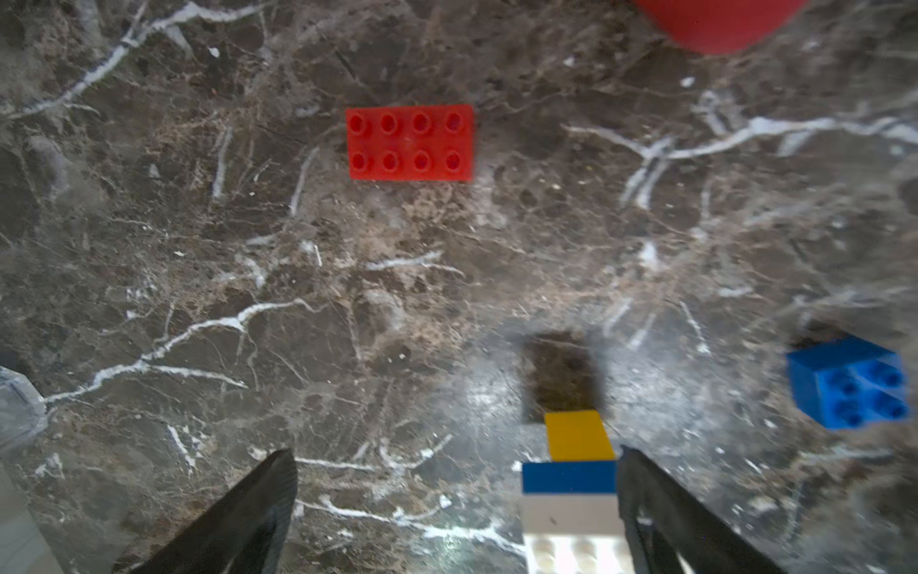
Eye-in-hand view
Measuring horizontal pixel position from the image's left edge, is the half-built carrot at (571, 477) farther from that edge than the red brick at (409, 143)? yes
Which way does the red brick at (409, 143) slide in the picture if it's pulled away from the half-built carrot at (571, 477), right or left? left
A curtain is raised over the photo from its bottom edge. Which of the half-built carrot at (571, 477) or the red brick at (409, 143) gets covered first? the half-built carrot
